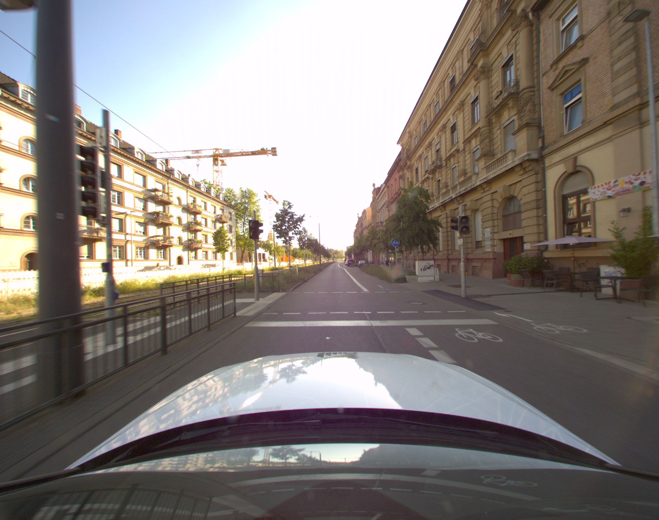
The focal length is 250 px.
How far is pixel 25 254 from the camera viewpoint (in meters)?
20.2

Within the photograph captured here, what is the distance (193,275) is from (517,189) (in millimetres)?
27070

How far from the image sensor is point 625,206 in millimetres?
8584

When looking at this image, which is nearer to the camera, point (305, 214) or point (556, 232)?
point (556, 232)

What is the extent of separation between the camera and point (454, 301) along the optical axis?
29.4ft

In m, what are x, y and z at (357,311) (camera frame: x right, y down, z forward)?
(0.70, 1.58, 7.49)

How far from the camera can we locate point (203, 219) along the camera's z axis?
47.3 metres

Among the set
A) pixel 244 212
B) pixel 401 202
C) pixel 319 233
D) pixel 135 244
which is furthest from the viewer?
pixel 244 212

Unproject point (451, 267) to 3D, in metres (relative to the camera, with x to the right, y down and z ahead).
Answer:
(10.43, 0.82, 21.89)

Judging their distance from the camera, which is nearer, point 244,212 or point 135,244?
point 135,244

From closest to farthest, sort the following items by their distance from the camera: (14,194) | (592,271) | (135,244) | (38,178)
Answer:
(38,178), (592,271), (14,194), (135,244)

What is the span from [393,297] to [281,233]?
11.3 metres

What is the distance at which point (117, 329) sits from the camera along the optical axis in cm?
317

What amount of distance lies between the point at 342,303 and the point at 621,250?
31.4 ft

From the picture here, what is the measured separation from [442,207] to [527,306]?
16.7m

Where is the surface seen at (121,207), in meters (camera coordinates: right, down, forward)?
(-25.11, -5.93, 29.18)

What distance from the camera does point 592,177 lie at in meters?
9.71

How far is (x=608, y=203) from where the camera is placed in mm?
9201

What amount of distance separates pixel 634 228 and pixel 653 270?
5.42ft

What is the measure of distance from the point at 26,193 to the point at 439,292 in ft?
106

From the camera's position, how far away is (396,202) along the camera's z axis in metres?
18.2

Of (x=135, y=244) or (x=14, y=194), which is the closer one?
(x=14, y=194)

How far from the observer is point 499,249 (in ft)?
51.4
